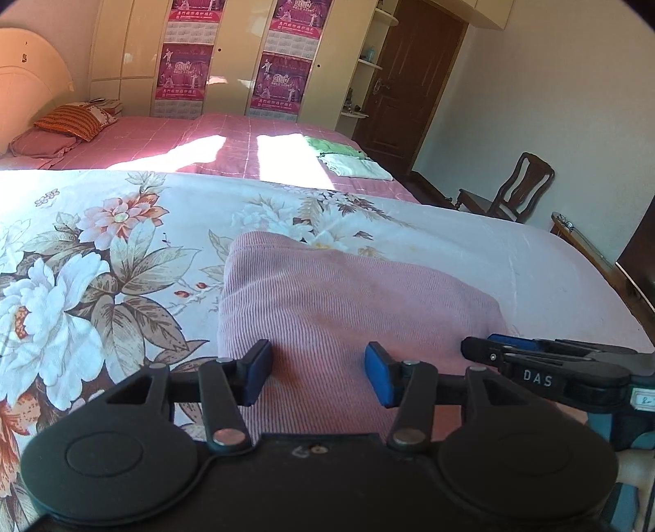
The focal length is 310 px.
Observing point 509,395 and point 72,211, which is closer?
point 509,395

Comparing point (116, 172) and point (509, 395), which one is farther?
point (116, 172)

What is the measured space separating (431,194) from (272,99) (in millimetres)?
1873

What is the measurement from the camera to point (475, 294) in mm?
233

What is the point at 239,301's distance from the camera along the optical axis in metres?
0.167

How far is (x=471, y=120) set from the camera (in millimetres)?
2451

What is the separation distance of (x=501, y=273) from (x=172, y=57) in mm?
2365

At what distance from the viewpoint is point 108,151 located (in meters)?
1.017

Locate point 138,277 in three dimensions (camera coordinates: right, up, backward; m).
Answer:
(-0.140, 0.000, -0.206)

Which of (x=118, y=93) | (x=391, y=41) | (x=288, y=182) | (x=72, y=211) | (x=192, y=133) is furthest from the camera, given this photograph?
(x=391, y=41)

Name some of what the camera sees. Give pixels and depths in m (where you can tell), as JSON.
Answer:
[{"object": "dark door", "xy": [405, 82], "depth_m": 2.526}, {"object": "pink cover", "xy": [213, 143], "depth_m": 1.095}, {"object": "pink ribbed garment", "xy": [348, 299], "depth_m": 0.187}, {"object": "floral bedsheet", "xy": [82, 262], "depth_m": 0.196}, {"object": "wooden chair", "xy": [512, 192], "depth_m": 2.046}, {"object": "orange pillow", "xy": [76, 121]}]

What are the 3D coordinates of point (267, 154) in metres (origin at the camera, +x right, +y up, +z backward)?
(-0.212, 0.491, -1.137)

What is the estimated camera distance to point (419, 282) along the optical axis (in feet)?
0.756

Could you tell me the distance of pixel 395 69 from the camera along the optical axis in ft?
7.902

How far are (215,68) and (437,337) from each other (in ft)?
7.681

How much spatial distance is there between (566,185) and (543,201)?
247 millimetres

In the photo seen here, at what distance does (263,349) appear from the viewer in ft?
0.428

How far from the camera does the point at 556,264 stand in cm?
45.9
